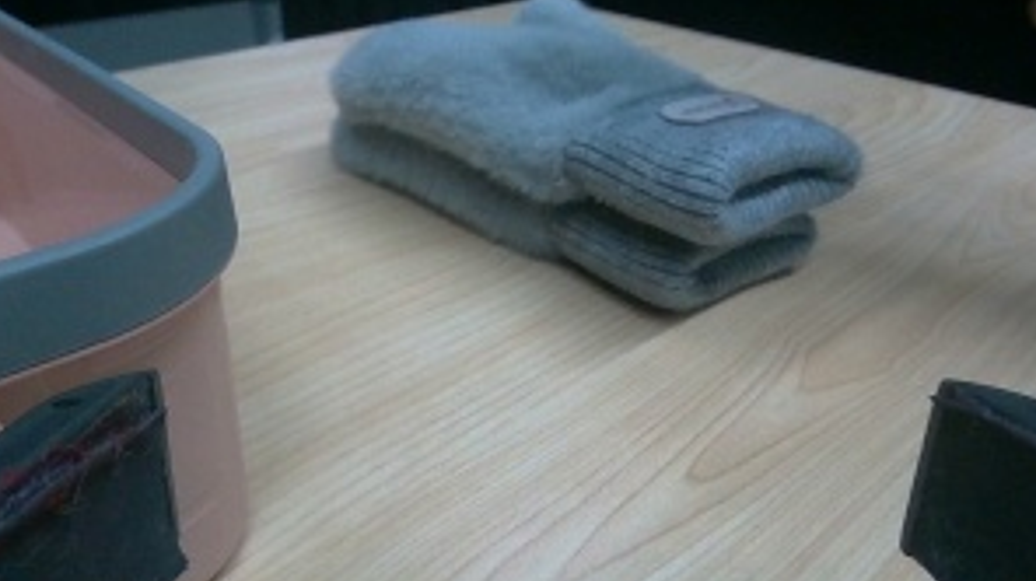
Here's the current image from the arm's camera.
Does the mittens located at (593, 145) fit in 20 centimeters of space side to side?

yes

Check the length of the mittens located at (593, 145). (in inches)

I'd guess 8.0 inches.

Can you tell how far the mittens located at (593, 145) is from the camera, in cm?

About 25.0 centimeters.

